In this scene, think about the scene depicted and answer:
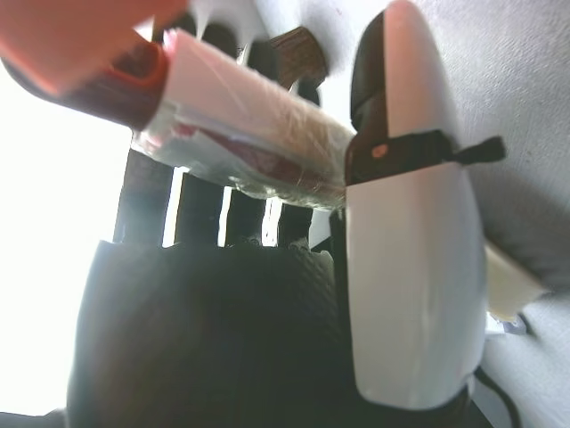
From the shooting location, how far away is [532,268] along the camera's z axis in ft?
0.52

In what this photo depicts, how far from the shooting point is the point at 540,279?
0.511 ft
